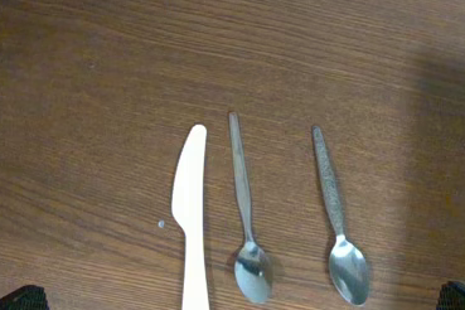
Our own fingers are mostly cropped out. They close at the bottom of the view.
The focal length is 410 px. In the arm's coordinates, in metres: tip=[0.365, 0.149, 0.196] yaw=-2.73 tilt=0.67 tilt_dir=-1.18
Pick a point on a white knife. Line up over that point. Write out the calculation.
White knife: pixel (194, 248)
Where the gripper would land: (238, 269)
Gap right in the picture ≈ -0.031 m
Gap up in the picture ≈ 0.014 m
Picture right, in the arm's axes = (cos(yaw), sin(yaw)) = (cos(-2.73), sin(-2.73)) = (-0.916, -0.400)
Picture up, in the arm's axes = (-sin(yaw), cos(yaw)) = (0.400, -0.916)
Move = gap right × picture right + gap up × picture up = -0.031 × (-0.916, -0.400) + 0.014 × (0.400, -0.916) = (0.034, 0.000) m
Goal = tip + move = (0.365, 0.149) + (0.034, 0.000) = (0.399, 0.149) m
Distance to move = √(0.034² + 0.000²) = 0.034 m
Already lined up (within 0.02 m)? 0.034 ≥ 0.02, so no
